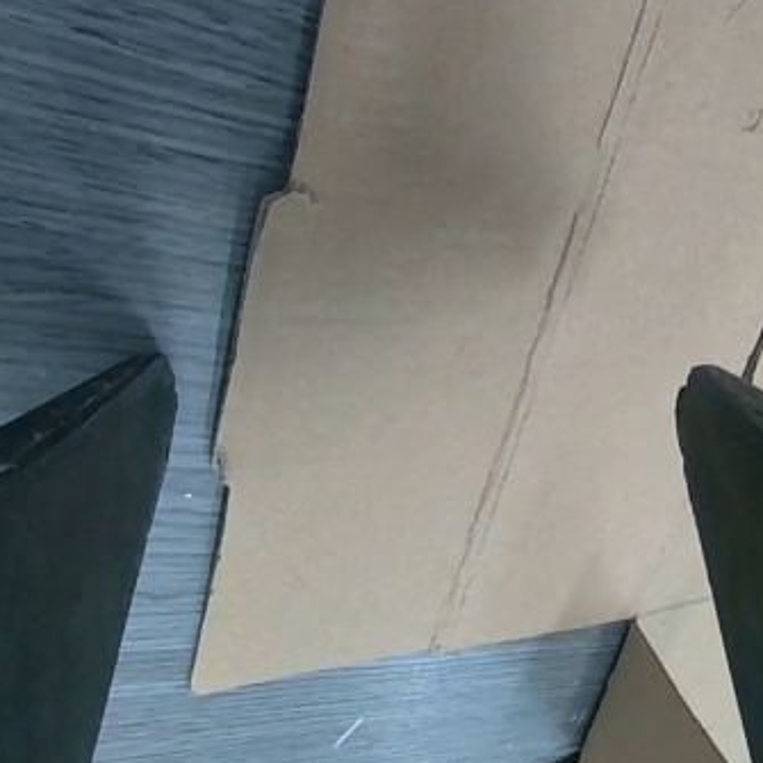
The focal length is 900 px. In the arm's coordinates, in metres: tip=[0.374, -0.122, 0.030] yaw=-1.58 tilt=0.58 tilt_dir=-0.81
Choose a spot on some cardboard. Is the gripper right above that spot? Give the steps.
Cardboard: pixel (602, 80)
Where the gripper would land: (375, 319)
Error right in the image ~ 0.044 m
Error up in the image ~ 0.040 m
Image right, in the arm's axes = (cos(yaw), sin(yaw)) = (cos(-1.58), sin(-1.58)) = (-0.009, -1.000)
Image up, in the arm's axes = (-sin(yaw), cos(yaw)) = (1.000, -0.009)
Move = error right * image right + error up * image up = 0.044 * (-0.009, -1.000) + 0.040 * (1.000, -0.009) = (0.040, -0.044) m
New position = tip + move = (0.374, -0.122) + (0.040, -0.044) = (0.414, -0.166) m
Distance to move = sqrt(0.040**2 + (-0.044)**2) = 0.059 m
Lined up (within 0.02 m)? 0.059 >= 0.02, so no
